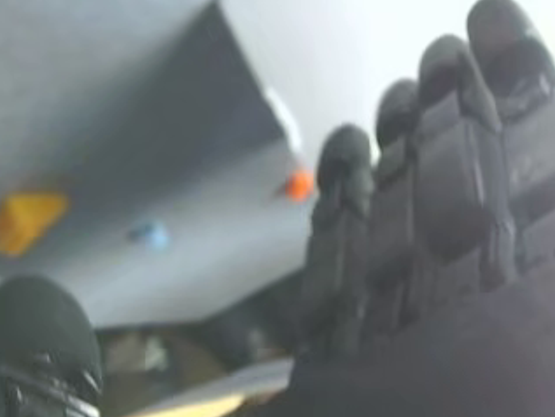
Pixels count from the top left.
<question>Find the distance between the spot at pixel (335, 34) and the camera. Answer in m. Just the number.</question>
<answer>0.232</answer>
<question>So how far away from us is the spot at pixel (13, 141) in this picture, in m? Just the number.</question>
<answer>0.292</answer>
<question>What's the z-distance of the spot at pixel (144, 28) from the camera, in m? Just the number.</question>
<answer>0.257</answer>
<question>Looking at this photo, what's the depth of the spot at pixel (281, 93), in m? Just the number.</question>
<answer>0.235</answer>
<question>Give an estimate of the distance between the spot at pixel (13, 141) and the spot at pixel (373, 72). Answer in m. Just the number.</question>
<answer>0.176</answer>
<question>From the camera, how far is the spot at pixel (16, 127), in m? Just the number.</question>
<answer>0.282</answer>
